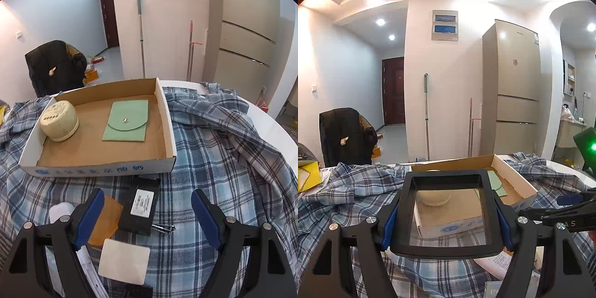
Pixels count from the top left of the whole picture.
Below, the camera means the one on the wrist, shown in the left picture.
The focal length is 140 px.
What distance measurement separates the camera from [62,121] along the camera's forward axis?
201mm

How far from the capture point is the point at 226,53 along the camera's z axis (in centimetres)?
79.5

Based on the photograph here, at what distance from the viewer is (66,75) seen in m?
1.08

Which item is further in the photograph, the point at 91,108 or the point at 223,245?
the point at 91,108

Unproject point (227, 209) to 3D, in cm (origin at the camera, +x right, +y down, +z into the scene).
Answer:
(10.1, 7.6, 14.8)

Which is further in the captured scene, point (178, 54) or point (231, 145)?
point (178, 54)

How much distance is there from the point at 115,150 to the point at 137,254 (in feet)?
0.49

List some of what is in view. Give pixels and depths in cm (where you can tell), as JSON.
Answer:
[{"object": "blue plaid shirt", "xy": [215, 160], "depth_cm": 19.6}, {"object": "round white table", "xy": [286, 139]}, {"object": "green snap pouch", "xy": [126, 121], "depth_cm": 23.6}, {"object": "white square card", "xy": [124, 260], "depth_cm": 10.6}, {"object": "cream round tub", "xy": [59, 120], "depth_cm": 19.7}, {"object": "white label", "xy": [141, 206], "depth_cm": 13.9}]

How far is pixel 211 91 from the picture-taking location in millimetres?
293

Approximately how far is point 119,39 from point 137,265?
5.733 ft

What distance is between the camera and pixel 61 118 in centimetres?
19.9

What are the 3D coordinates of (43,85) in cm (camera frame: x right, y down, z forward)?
(-109.5, -68.4, 105.5)

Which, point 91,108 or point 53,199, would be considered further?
point 91,108

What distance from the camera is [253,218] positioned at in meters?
0.14

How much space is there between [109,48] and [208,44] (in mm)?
3569

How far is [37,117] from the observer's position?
0.903 feet

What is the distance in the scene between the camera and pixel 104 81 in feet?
6.22

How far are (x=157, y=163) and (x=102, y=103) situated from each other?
7.78 inches
